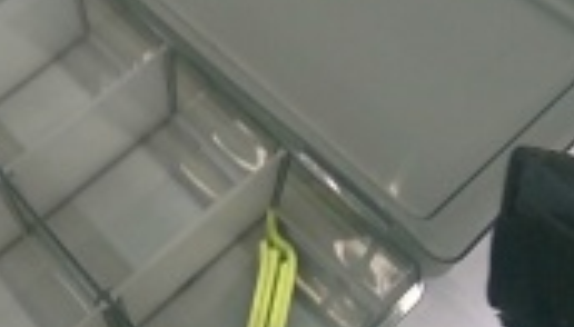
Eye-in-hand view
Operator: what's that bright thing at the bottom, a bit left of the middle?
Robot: a bent yellow-green piece, like a clip
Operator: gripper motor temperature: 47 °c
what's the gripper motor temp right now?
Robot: 47 °c
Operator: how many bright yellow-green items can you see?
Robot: one
Operator: please estimate depth for the yellow-green clip at 261,321
Use a full sentence.
Robot: In this image, the depth of the yellow-green clip at 261,321 is roughly 21.8 cm.
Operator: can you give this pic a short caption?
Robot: open clear organizer box with dividers
